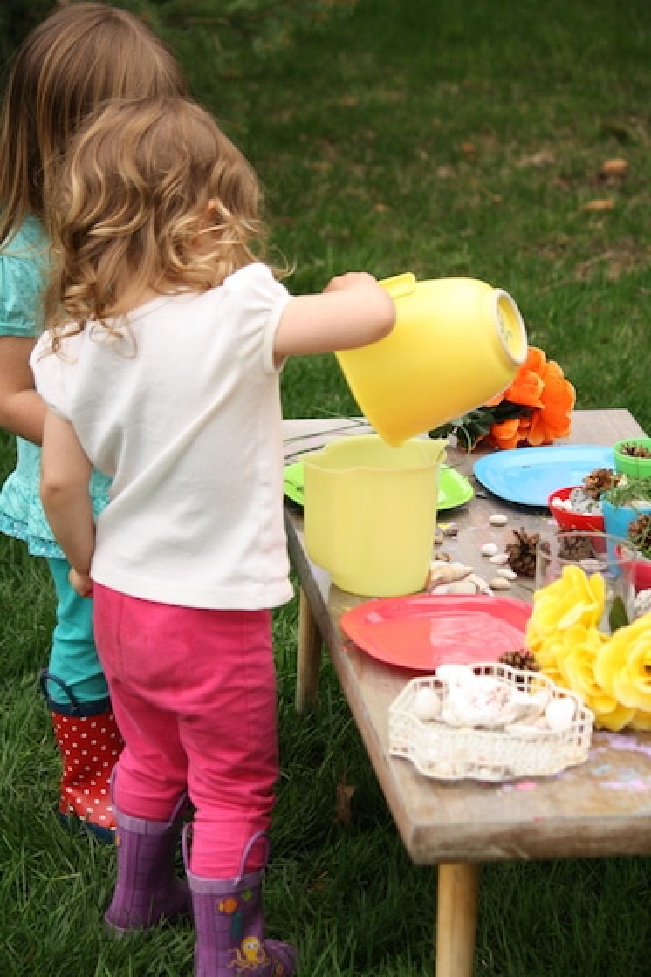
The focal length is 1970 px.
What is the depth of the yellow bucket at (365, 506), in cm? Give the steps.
Opposite edges: (373, 435), (373, 598)
Physical size ≈ 17.1 cm
Apparent size = 598 - 435 = 163 px
Distance = focal length × physical size / apparent size = 1970 × 17.1 / 163 = 206.7 cm
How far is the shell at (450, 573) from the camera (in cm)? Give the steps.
Opposite edges: (428, 585), (472, 570)
Physical size ≈ 5.1 cm
Apparent size = √((472 - 428)² + (585 - 570)²) = 46 px
Distance = focal length × physical size / apparent size = 1970 × 5.1 / 46 = 218.4 cm
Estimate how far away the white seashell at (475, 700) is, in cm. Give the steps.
Opposite edges: (442, 692), (513, 692)
Physical size ≈ 6.4 cm
Apparent size = 513 - 442 = 71 px
Distance = focal length × physical size / apparent size = 1970 × 6.4 / 71 = 177.6 cm
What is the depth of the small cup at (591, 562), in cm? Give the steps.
Opposite edges: (606, 534), (606, 632)
Physical size ≈ 9.9 cm
Apparent size = 632 - 534 = 98 px
Distance = focal length × physical size / apparent size = 1970 × 9.9 / 98 = 199.0 cm
